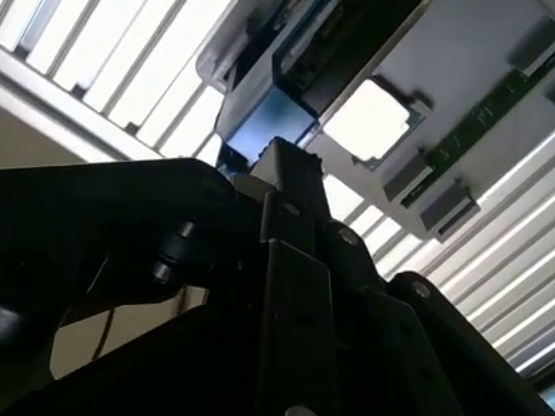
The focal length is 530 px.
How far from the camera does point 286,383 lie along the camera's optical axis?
0.241 ft

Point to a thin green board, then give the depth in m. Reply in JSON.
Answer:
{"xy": [490, 117], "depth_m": 0.314}

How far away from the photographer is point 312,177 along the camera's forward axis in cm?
14.9

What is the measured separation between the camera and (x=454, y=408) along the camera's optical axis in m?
0.082

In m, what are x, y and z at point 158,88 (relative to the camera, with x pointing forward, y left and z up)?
(0.329, 0.075, 0.075)

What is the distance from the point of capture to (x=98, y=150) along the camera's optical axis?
35.1cm

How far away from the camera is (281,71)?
0.171 meters

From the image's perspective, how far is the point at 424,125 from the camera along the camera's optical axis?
0.332m

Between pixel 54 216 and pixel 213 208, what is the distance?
0.112 ft

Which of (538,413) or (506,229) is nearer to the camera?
(538,413)

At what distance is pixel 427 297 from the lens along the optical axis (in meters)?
0.117

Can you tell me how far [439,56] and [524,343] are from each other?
0.877 ft

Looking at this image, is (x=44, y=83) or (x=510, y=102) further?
(x=44, y=83)

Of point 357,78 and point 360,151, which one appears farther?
point 360,151

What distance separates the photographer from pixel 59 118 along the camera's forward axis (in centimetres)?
34.3

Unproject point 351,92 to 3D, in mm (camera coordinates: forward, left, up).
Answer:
(178, -25, 39)

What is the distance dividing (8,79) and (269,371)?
32.8 cm

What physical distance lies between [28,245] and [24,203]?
0.033 feet
